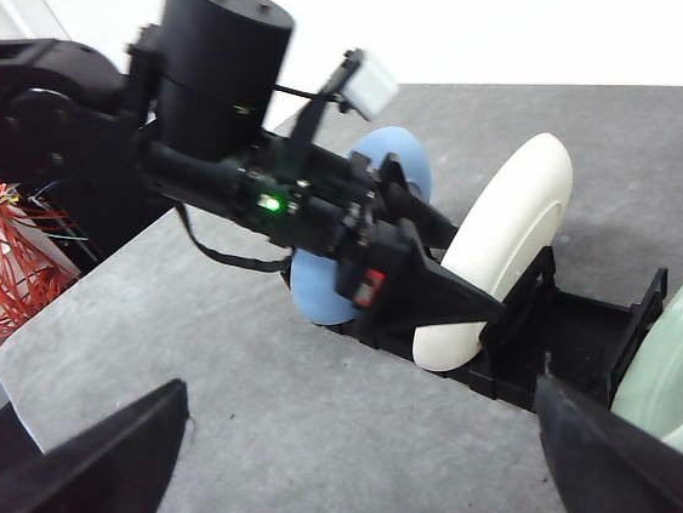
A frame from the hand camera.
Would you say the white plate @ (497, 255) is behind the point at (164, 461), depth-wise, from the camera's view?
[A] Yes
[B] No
A
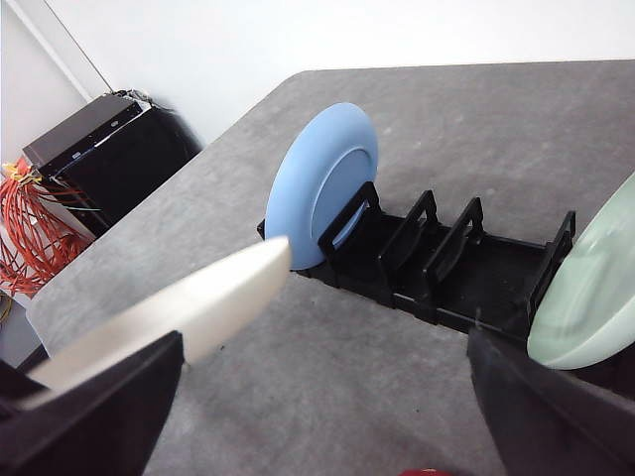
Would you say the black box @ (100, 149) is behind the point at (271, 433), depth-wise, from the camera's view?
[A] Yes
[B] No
A
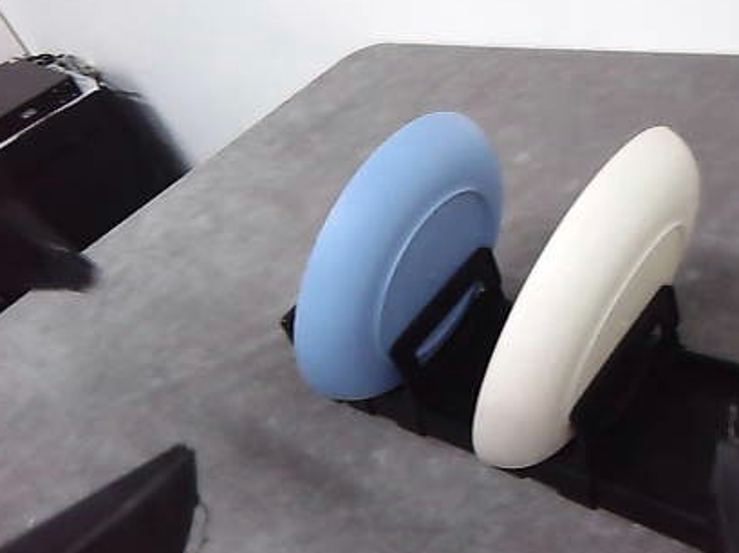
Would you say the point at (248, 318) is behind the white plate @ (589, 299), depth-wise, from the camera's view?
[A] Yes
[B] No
A
